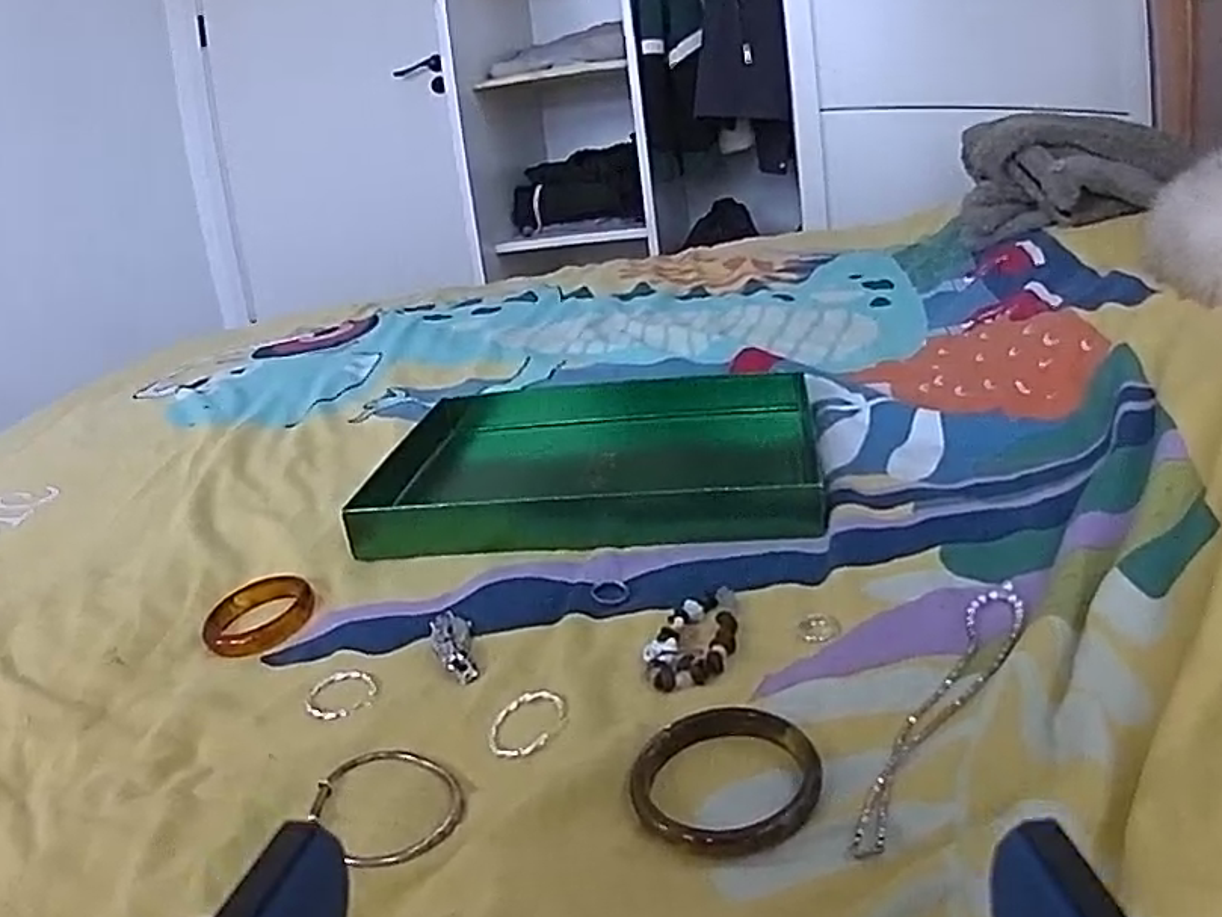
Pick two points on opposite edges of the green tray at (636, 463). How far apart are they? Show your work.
Physical span: about 31.7 cm
Edge pixels: (368, 479), (814, 451)
Span in the image = sqrt((814 - 368)^2 + (479 - 451)^2) = 447 px
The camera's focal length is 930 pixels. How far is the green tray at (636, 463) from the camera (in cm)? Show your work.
Depth = focal length * physical span / span in the image = 930 * 31.7 / 447 = 66.0 cm
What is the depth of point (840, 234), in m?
1.428
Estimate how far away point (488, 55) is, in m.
1.867
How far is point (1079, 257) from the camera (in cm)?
82.7
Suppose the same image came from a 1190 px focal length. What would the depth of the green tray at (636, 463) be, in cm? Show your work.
Depth = focal length * physical span / span in the image = 1190 * 31.7 / 447 = 84.4 cm
